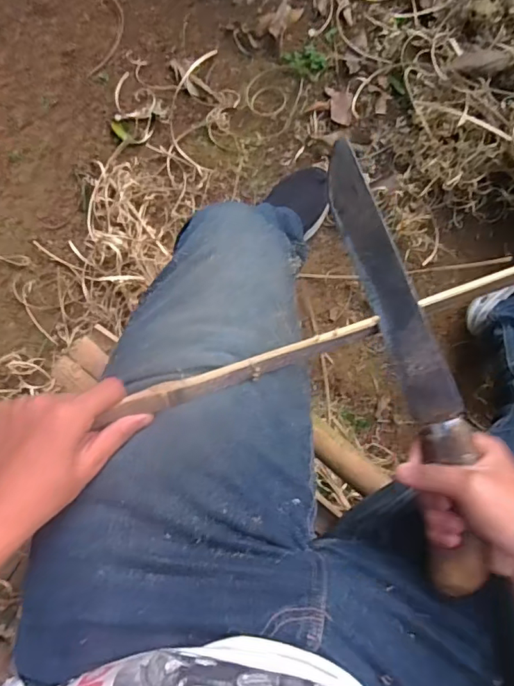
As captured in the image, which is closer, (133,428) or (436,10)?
(133,428)

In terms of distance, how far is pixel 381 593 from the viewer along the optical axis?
0.39 metres

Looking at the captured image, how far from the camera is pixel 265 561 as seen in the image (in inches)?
14.85

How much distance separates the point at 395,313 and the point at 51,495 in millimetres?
285

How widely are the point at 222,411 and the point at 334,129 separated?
2.406 feet

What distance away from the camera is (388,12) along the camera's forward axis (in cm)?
94.6

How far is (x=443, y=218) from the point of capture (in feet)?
3.10

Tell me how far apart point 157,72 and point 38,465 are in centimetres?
89.7

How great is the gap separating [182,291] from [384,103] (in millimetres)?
722

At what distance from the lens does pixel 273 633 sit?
0.34 metres

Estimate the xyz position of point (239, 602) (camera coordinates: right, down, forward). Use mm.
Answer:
(-12, 179, 349)

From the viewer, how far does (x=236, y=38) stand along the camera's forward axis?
982 millimetres

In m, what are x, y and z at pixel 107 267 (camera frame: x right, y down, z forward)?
(-0.285, -0.145, 0.969)

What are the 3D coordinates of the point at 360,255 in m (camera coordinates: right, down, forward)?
(0.084, -0.071, 0.409)

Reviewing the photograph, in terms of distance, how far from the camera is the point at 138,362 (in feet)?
1.34

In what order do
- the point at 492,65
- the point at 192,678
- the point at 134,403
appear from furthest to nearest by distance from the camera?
the point at 492,65, the point at 134,403, the point at 192,678

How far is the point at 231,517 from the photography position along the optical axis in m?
0.37

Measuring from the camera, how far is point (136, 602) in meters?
0.35

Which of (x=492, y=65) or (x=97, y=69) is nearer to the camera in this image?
(x=492, y=65)

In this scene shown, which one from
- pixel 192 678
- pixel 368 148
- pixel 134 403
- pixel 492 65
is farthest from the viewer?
pixel 368 148

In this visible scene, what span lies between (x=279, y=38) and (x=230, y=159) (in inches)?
9.52

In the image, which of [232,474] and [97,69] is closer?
[232,474]

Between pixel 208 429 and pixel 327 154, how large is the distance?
715 mm
